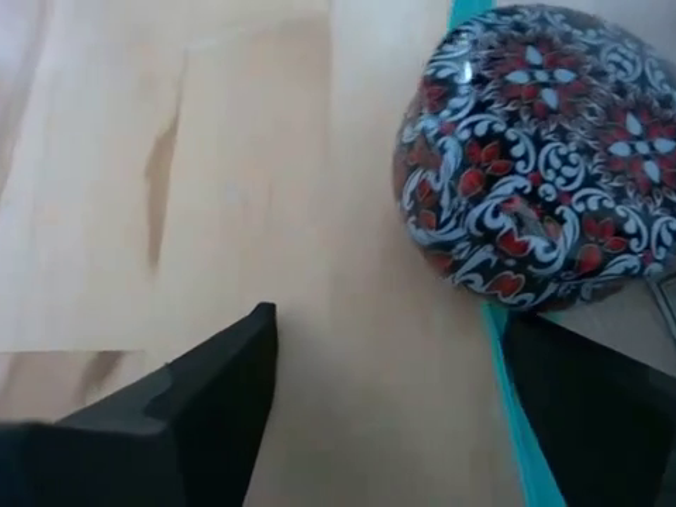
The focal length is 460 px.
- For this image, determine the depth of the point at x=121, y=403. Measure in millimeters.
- The depth is 63 mm.
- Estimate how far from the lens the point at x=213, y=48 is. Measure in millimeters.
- Depth: 139 mm.
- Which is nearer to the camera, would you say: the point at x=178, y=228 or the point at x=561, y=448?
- It's the point at x=561, y=448.
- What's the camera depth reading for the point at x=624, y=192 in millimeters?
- 89 mm or so.
